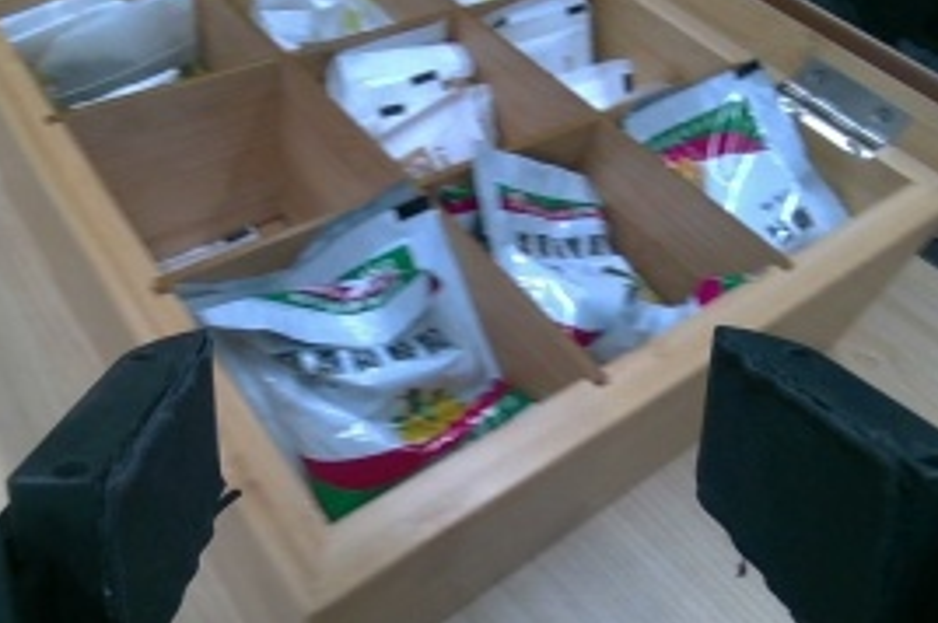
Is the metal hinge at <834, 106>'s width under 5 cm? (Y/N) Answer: Y
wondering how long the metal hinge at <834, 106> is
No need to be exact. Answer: approx. 4 cm
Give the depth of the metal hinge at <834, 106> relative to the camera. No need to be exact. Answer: approx. 25 cm
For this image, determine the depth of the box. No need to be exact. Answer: approx. 23 cm
